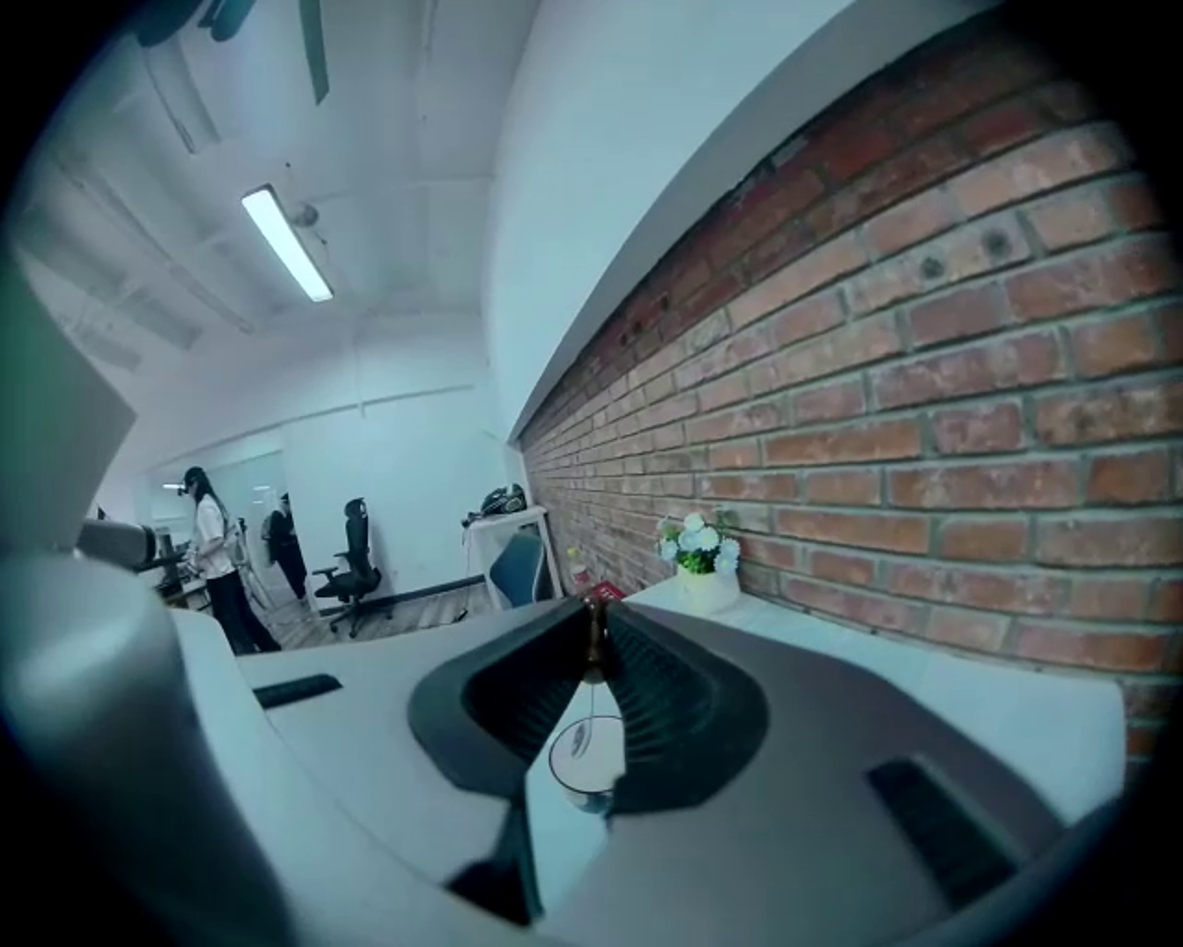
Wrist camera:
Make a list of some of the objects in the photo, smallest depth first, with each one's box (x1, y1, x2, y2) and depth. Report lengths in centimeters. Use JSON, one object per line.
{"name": "white flower pot", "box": [677, 564, 741, 616], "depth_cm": 46.1}
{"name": "blue chair", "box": [490, 527, 551, 609], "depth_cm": 103.5}
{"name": "black office chair", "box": [314, 498, 383, 638], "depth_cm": 187.0}

